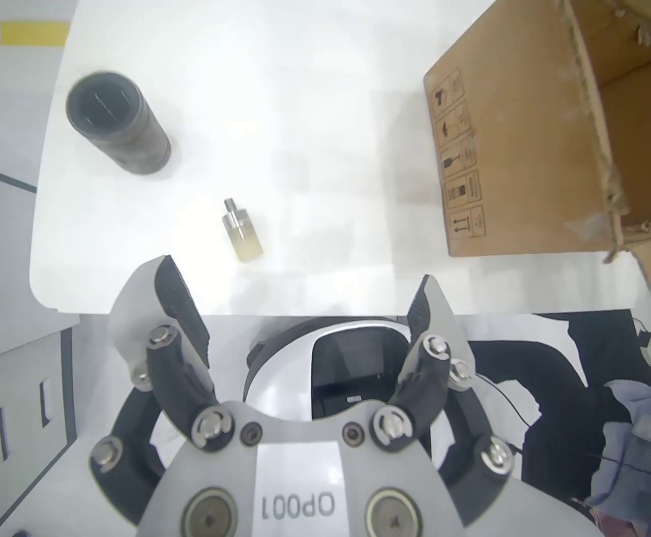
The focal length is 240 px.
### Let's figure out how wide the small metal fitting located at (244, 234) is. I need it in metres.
About 0.024 m

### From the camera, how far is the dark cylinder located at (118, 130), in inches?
About 6.1 in

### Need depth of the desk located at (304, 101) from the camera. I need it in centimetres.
About 26.2 cm

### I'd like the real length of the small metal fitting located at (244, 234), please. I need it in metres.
About 0.062 m

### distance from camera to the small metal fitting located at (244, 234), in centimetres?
About 22.9 cm

